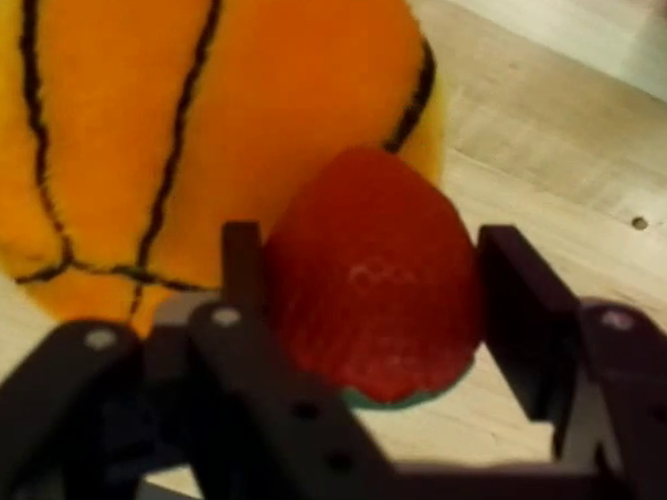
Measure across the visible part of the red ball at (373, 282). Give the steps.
Actual size ≈ 4.4 cm
Edge pixels: (288, 206), (468, 367)
Size in the image = √((468 − 288)² + (367 − 206)²) = 241 px
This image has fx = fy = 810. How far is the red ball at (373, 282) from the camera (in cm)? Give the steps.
Depth = focal length × actual size / size in the image = 810 × 4.4 / 241 = 14.8 cm
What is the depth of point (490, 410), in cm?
40.3
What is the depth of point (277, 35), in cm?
17.2
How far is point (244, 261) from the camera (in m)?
0.14
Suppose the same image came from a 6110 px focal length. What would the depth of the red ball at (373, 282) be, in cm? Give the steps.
Depth = focal length × actual size / size in the image = 6110 × 4.4 / 241 = 111.6 cm
